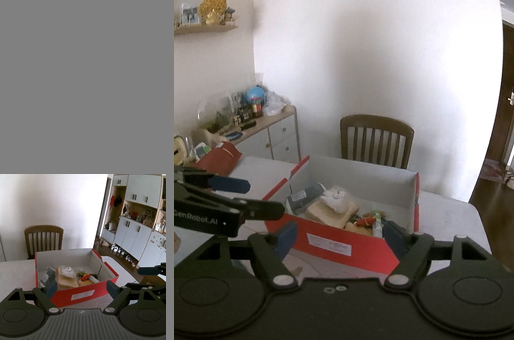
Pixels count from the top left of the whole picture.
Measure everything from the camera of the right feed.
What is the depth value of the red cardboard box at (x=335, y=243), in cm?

About 30.2 centimetres

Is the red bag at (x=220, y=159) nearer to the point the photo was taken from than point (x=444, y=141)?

Yep

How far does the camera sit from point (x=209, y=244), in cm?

About 6.9 centimetres

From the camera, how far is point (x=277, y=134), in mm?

About 1124 millimetres

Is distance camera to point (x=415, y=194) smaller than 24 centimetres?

Nope

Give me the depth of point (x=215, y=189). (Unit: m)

About 0.198 metres

